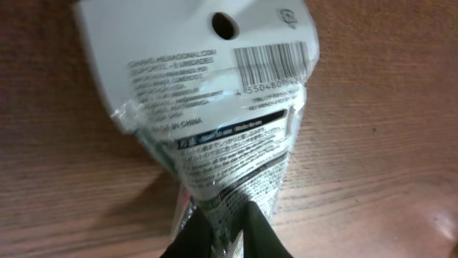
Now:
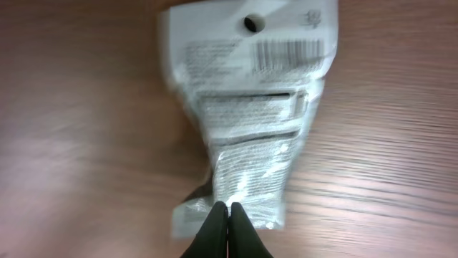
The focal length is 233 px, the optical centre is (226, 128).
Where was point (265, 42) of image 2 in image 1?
moved
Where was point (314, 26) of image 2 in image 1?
moved
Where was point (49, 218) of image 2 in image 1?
out of view
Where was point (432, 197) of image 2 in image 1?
[290, 196]
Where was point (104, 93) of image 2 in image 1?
out of view
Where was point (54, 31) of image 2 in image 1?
out of view
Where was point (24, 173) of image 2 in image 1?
out of view
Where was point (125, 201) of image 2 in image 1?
out of view
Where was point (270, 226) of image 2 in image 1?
out of view
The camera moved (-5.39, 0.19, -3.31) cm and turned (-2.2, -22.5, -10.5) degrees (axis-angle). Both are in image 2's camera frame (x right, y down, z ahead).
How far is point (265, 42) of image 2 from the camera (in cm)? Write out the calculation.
Same point in image 1: it moved, so can't triangulate
Estimated depth ≈ 11.5 cm
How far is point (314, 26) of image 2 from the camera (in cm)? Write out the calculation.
Same point in image 1: it moved, so can't triangulate
Estimated depth ≈ 11.2 cm
